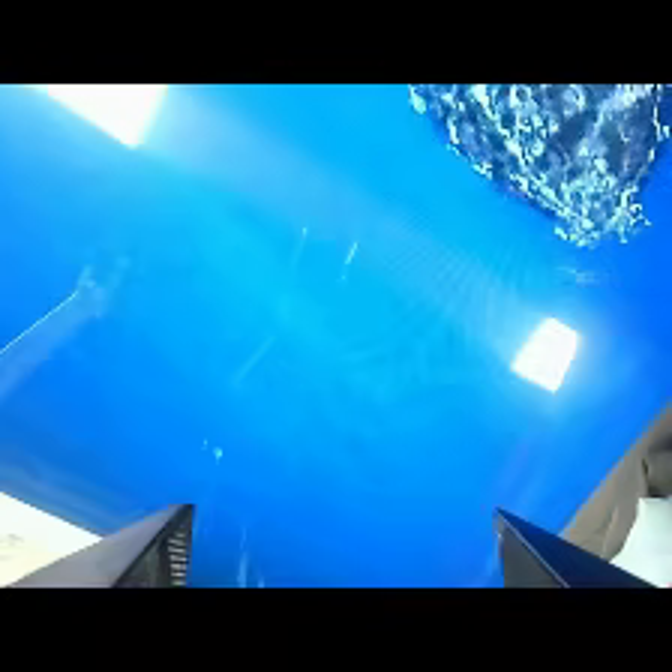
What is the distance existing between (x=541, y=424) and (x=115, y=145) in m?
0.259

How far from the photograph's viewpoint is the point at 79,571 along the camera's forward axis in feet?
0.389

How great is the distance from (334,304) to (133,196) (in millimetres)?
109

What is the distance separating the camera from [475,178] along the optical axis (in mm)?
317

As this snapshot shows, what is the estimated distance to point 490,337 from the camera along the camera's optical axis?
0.352m

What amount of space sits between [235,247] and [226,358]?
5.9 cm

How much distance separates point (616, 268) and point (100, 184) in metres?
0.250

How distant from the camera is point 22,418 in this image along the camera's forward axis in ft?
1.219

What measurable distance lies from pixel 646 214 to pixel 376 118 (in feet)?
0.447

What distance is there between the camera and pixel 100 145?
0.310 meters

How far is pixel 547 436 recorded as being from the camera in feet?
1.236

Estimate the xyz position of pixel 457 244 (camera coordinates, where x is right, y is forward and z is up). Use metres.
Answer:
(0.079, 0.331, 0.062)

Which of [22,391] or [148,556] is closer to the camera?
[148,556]

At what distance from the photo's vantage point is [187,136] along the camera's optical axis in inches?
12.16

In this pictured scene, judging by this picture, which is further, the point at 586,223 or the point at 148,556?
the point at 586,223

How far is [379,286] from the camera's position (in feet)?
1.121

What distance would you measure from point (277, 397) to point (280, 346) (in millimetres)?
30

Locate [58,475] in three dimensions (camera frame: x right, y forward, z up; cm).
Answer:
(-13.2, 38.9, -5.7)

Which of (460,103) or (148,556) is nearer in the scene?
(148,556)

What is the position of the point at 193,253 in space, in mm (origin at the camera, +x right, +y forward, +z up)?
(-48, 332, 58)

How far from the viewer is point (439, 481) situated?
1.290 ft
